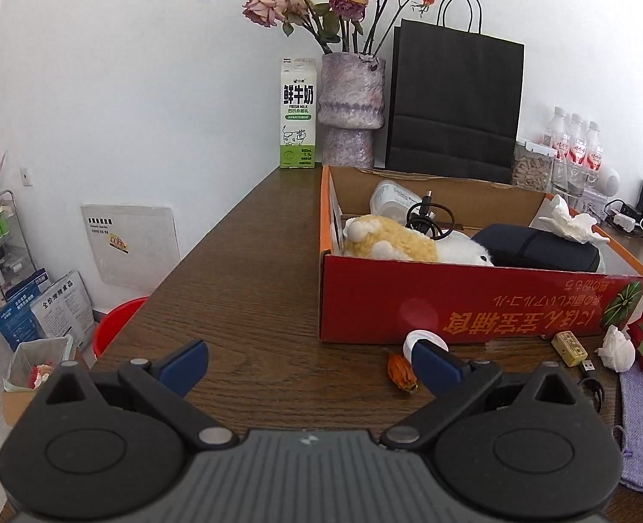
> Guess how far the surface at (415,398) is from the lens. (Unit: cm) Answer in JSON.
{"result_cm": 18.3}
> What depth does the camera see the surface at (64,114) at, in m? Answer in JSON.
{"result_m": 0.736}
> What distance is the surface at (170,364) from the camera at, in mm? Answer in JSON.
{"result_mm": 102}
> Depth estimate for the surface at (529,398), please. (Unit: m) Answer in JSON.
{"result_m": 0.067}
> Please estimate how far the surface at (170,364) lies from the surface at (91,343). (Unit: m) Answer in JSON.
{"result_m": 1.423}
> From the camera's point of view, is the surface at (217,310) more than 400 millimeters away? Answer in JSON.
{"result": false}
